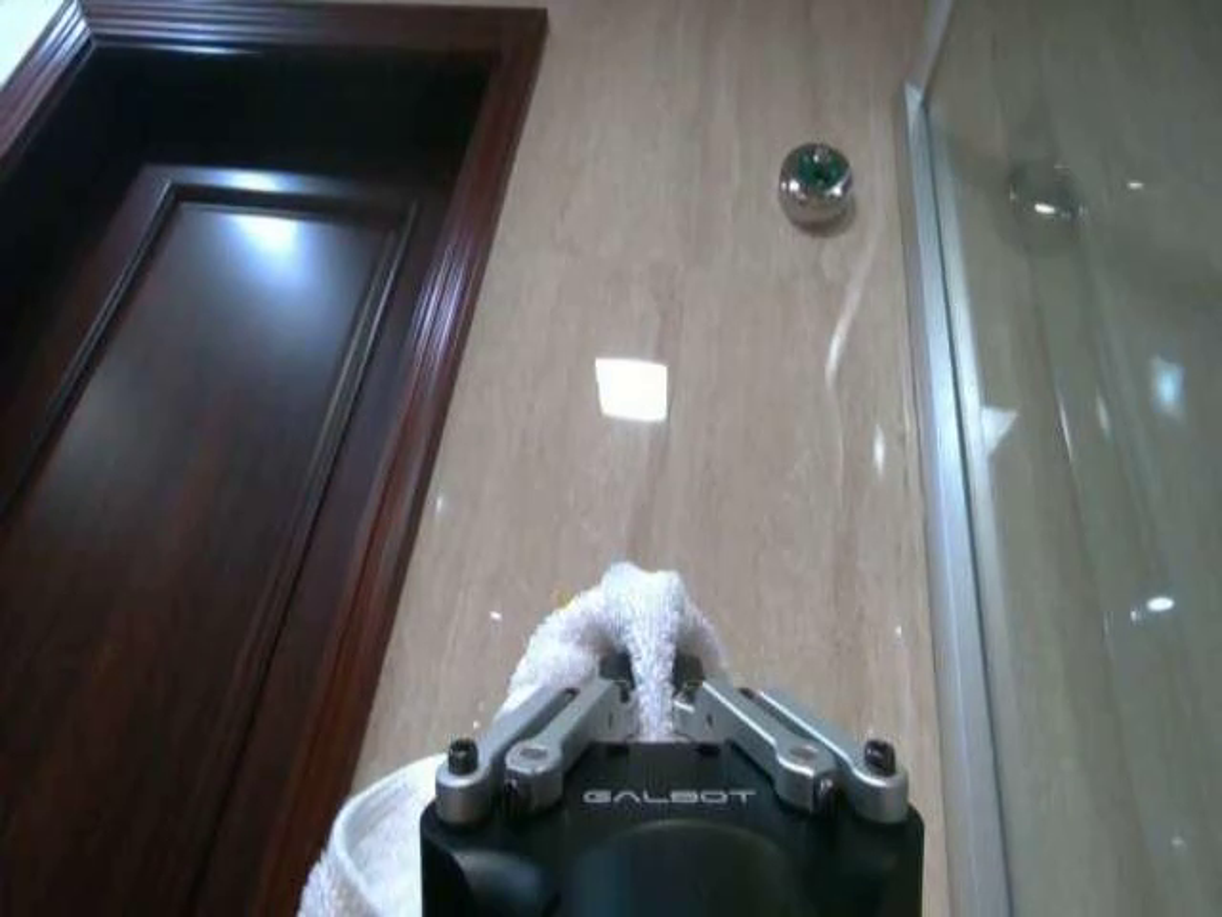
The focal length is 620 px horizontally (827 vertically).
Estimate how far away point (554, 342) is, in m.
0.718
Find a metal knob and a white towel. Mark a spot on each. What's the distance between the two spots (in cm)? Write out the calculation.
Metal knob: at (816, 172), depth ~ 76.1 cm
White towel: at (638, 612), depth ~ 20.7 cm
Gap across the image ~ 39.5 cm
Depth gap = 76.1 - 20.7 = 55.4 cm
Distance = sqrt(gap across the image**2 + depth gap**2) = sqrt(39.5**2 + 55.4**2) = 68.0 cm
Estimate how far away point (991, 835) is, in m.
0.458
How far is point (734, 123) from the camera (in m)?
0.847
